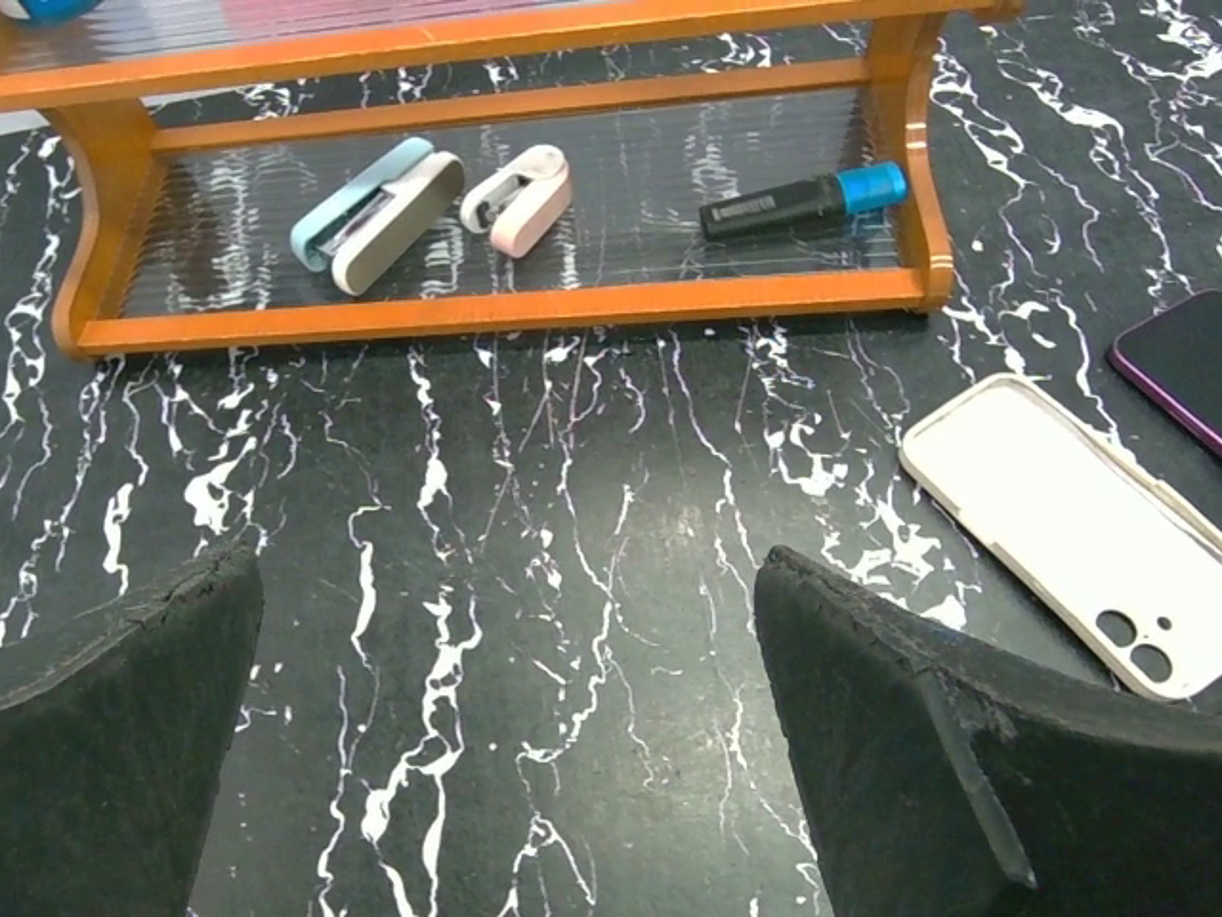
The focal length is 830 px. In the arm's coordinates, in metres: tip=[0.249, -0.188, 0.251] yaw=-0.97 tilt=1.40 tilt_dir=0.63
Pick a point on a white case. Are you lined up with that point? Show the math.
White case: pixel (1091, 530)
Where the gripper would land if lowered vertically: (580, 781)
Error right in the image ≈ 0.230 m
Error up in the image ≈ 0.099 m
Image right, in the arm's axes = (cos(yaw), sin(yaw)) = (cos(-0.97), sin(-0.97)) = (0.565, -0.825)
Image up, in the arm's axes = (-sin(yaw), cos(yaw)) = (0.825, 0.565)
Move = error right × image right + error up × image up = 0.230 × (0.565, -0.825) + 0.099 × (0.825, 0.565) = (0.212, -0.134) m
New position = tip + move = (0.249, -0.188) + (0.212, -0.134) = (0.461, -0.322) m
Distance to move = √(0.212² + (-0.134)²) = 0.251 m
Lined up (within 0.02 m)? 0.251 ≥ 0.02, so no
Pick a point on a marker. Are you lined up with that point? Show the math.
Marker: pixel (821, 199)
Where the gripper would land if lowered vertically: (580, 781)
Error right in the image ≈ 0.139 m
Error up in the image ≈ 0.279 m
Image right, in the arm's axes = (cos(yaw), sin(yaw)) = (cos(-0.97), sin(-0.97)) = (0.565, -0.825)
Image up, in the arm's axes = (-sin(yaw), cos(yaw)) = (0.825, 0.565)
Move = error right × image right + error up × image up = 0.139 × (0.565, -0.825) + 0.279 × (0.825, 0.565) = (0.309, 0.043) m
New position = tip + move = (0.249, -0.188) + (0.309, 0.043) = (0.558, -0.145) m
Distance to move = √(0.309² + 0.043²) = 0.312 m
Lined up (within 0.02 m)? 0.312 ≥ 0.02, so no
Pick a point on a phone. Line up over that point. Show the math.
Phone: pixel (1215, 363)
Where the gripper would land if lowered vertically: (580, 781)
Error right in the image ≈ 0.308 m
Error up in the image ≈ 0.177 m
Image right, in the arm's axes = (cos(yaw), sin(yaw)) = (cos(-0.97), sin(-0.97)) = (0.565, -0.825)
Image up, in the arm's axes = (-sin(yaw), cos(yaw)) = (0.825, 0.565)
Move = error right × image right + error up × image up = 0.308 × (0.565, -0.825) + 0.177 × (0.825, 0.565) = (0.320, -0.154) m
New position = tip + move = (0.249, -0.188) + (0.320, -0.154) = (0.569, -0.342) m
Distance to move = √(0.320² + (-0.154)²) = 0.355 m
Lined up before moving (within 0.02 m)? 0.355 ≥ 0.02, so no
